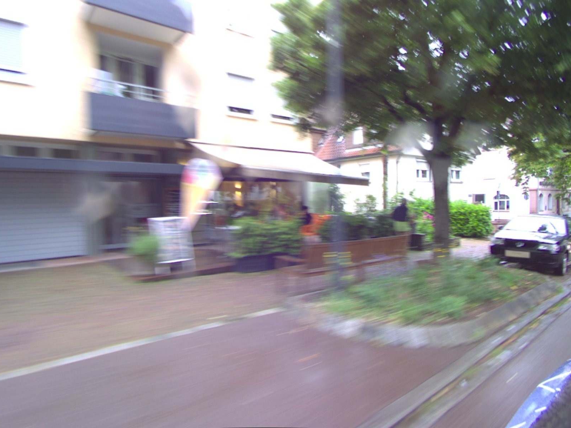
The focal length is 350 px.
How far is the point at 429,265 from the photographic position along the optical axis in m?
7.96

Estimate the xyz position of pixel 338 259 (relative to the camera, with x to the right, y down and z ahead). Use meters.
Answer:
(0.86, 0.72, 5.94)

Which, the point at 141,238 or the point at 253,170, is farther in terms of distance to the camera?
the point at 253,170

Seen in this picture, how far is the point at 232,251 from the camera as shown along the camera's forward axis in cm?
785

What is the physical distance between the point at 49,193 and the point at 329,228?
727 cm

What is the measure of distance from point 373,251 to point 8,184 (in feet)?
27.8

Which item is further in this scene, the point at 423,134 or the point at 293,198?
the point at 293,198

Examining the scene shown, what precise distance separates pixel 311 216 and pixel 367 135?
12.3 feet

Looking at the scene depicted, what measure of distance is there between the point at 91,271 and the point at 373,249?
5692mm

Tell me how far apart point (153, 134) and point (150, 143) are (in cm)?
83

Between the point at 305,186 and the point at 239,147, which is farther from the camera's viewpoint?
the point at 305,186

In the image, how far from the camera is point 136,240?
659 centimetres

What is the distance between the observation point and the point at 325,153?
2702 centimetres

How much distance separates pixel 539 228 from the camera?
10646mm

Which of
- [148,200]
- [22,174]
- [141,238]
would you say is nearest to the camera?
[141,238]

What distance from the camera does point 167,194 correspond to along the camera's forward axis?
1050cm

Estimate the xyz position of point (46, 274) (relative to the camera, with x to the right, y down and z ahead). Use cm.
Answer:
(-478, 117, 685)

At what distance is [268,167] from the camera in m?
8.95

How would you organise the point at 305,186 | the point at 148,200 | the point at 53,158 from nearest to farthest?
the point at 53,158 < the point at 148,200 < the point at 305,186

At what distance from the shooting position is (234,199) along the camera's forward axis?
1834cm

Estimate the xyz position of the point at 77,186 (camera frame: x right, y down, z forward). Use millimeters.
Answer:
(-5503, -705, 9065)

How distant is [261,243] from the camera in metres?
7.87

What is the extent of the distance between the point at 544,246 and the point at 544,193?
115ft
